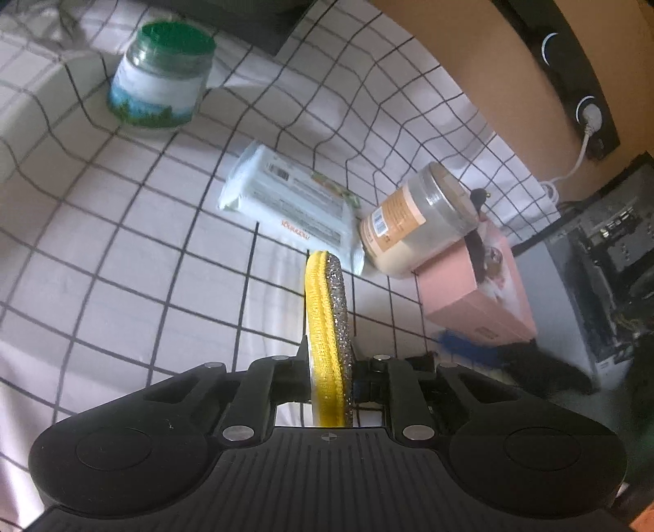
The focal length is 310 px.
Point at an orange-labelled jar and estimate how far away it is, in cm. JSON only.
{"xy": [417, 221], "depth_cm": 24.8}
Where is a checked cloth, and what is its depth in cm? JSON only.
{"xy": [123, 246], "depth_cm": 15.7}
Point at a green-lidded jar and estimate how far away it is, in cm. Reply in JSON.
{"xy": [160, 82], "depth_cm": 15.8}
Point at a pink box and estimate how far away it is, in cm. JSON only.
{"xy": [474, 291], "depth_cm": 26.5}
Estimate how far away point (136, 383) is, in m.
0.129
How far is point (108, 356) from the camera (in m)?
0.125
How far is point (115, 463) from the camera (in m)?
0.043
